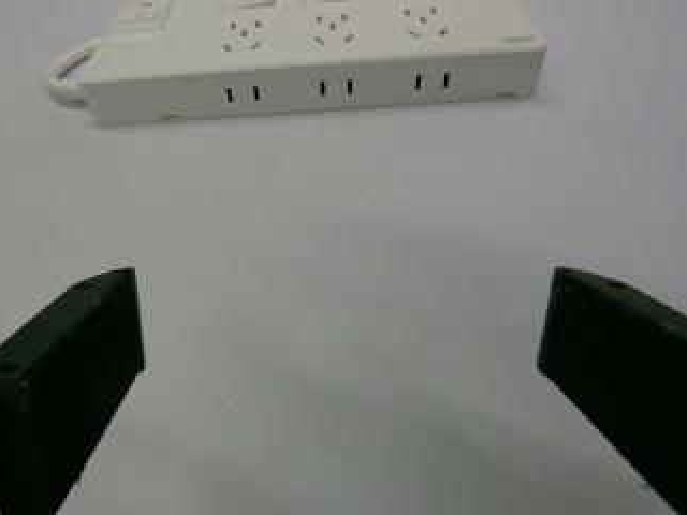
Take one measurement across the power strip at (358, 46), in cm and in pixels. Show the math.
True span ≈ 21.0 cm
Opposite edges: (87, 65), (539, 35)
Span in the image = √((539 - 87)² + (65 - 35)²) = 453 px
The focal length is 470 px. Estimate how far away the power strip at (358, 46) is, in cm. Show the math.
Distance from the camera = focal length · true span / span in the image = 470 · 21.0 / 453 = 21.8 cm
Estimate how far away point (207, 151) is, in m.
0.211
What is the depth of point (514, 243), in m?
0.163
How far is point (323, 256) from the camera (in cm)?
16.6
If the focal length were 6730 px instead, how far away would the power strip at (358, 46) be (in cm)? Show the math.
Distance from the camera = focal length · true span / span in the image = 6730 · 21.0 / 453 = 312.0 cm
